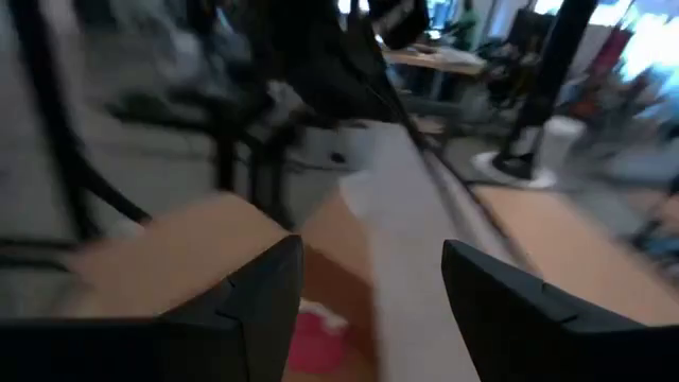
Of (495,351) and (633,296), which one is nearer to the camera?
(495,351)

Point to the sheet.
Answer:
(398, 212)

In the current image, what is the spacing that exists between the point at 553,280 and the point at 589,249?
286 millimetres

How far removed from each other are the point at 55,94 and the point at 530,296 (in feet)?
2.262

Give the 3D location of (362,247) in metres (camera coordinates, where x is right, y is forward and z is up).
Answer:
(0.037, 0.613, -0.098)

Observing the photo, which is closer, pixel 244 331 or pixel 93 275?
pixel 244 331

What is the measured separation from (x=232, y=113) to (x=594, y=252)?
4.018 feet

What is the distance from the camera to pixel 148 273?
0.527m

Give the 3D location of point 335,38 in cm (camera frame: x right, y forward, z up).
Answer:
(-0.4, 26.9, 12.0)

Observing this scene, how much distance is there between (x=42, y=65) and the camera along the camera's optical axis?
50.6cm

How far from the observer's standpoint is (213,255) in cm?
58.2

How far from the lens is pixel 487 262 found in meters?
0.086

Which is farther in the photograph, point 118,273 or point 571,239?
point 571,239

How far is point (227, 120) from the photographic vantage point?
3.376 feet

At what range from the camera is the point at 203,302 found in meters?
0.064

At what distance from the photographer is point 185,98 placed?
107.0cm

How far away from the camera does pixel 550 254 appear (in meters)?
1.063

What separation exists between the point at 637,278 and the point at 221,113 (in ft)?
4.380
